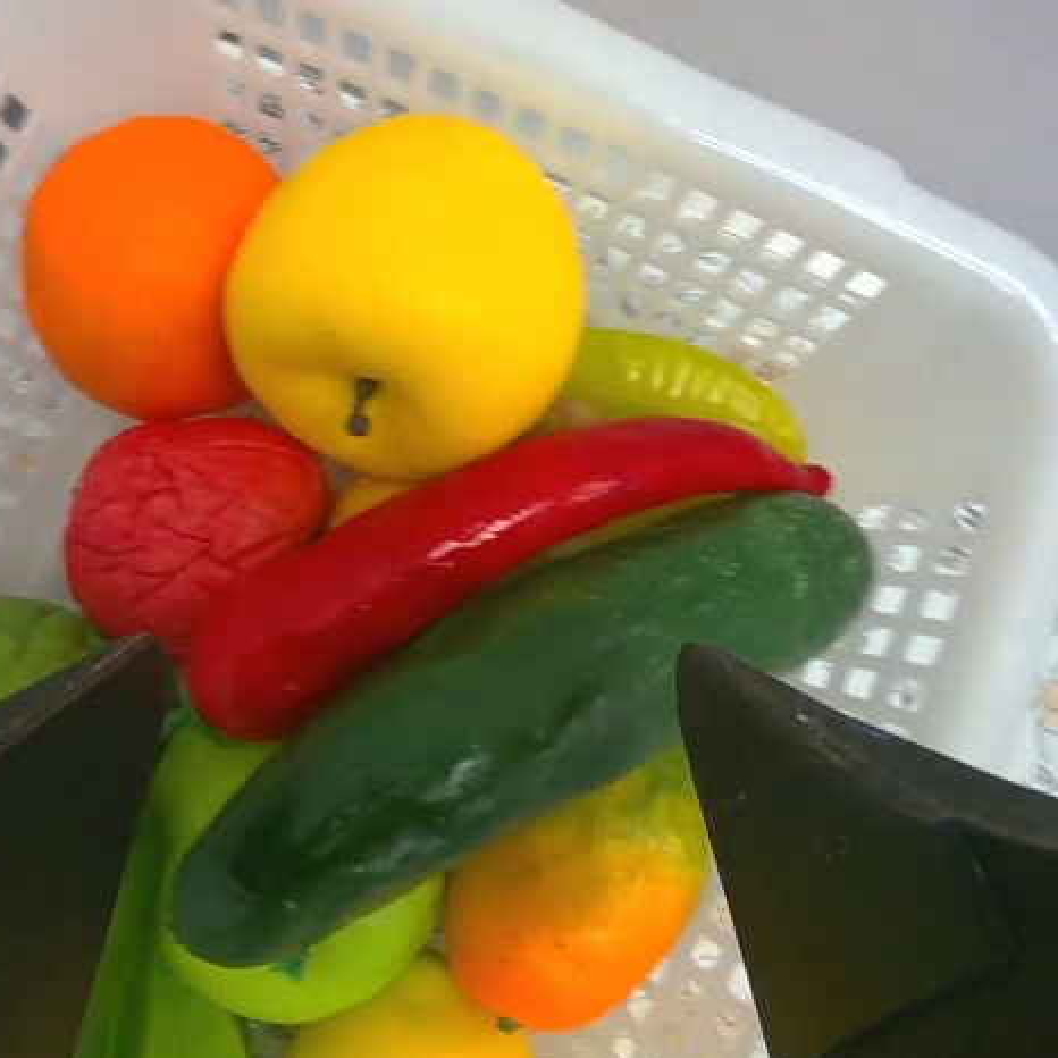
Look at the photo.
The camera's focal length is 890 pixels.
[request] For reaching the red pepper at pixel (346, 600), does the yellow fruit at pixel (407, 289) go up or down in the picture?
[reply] Down
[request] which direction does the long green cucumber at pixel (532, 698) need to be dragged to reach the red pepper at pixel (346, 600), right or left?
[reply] Left
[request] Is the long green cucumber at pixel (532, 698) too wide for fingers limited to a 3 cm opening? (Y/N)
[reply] Y
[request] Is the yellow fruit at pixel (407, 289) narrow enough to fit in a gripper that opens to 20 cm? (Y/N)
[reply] Y
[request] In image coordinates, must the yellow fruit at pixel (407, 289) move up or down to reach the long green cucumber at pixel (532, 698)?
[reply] Down
